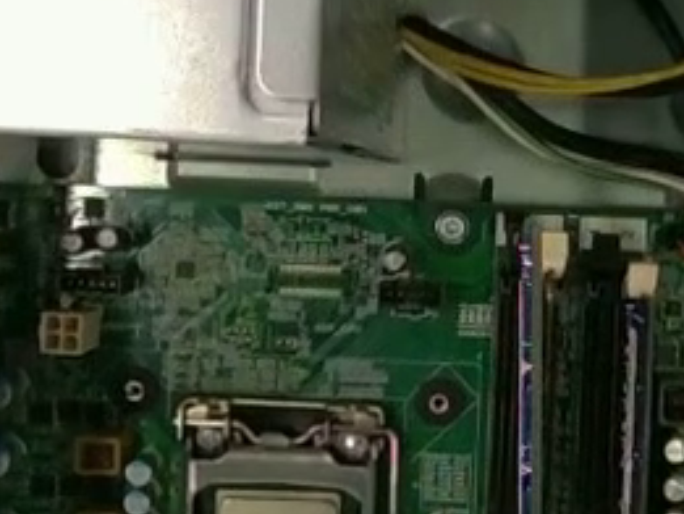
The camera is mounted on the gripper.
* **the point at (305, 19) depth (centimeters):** 11.3
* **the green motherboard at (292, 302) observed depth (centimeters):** 25.9
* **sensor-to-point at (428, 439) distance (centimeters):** 25.7
